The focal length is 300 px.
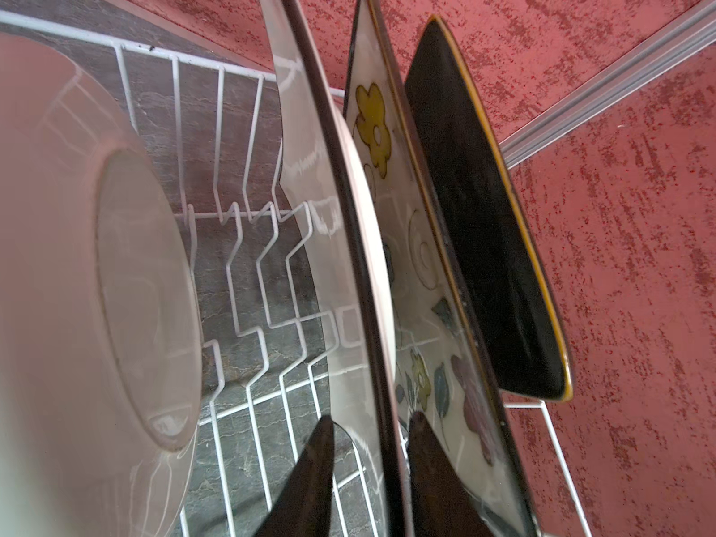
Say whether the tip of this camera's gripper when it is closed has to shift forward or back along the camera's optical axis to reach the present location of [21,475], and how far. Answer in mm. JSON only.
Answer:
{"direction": "back", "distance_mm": 29}

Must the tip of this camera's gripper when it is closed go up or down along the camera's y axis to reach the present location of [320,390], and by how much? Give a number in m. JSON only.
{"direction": "down", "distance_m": 0.058}

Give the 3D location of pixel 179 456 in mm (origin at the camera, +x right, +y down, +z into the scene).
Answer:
(-76, 75, 134)

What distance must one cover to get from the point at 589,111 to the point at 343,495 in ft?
1.757

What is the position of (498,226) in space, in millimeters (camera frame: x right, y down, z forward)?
(71, -20, 150)

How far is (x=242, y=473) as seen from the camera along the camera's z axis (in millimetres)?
239

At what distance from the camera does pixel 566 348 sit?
0.426ft

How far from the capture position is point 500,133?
1.592 ft

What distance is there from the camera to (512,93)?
1.352 ft

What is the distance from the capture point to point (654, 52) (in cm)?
33.7

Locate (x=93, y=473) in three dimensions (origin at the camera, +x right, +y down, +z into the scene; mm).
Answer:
(-69, 50, 82)

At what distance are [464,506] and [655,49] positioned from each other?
518mm

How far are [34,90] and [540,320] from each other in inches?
7.81

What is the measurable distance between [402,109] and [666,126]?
0.434m

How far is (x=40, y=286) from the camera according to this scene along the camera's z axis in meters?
0.075

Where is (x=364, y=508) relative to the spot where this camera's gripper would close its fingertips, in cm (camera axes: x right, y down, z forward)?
(0.4, 15.4, 18.2)

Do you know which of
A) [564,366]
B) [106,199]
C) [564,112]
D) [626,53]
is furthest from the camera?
[564,112]

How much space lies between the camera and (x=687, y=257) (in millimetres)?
316

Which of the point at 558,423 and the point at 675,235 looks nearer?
the point at 675,235

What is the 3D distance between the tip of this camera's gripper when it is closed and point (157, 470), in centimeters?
7.9

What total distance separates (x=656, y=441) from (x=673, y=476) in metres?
0.030

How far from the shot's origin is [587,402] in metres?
0.380

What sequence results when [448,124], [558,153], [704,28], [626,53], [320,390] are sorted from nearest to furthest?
[448,124]
[320,390]
[704,28]
[626,53]
[558,153]

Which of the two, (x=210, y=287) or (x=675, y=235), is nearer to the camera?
(x=210, y=287)

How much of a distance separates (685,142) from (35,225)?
532 mm

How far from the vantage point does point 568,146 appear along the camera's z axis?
0.438m
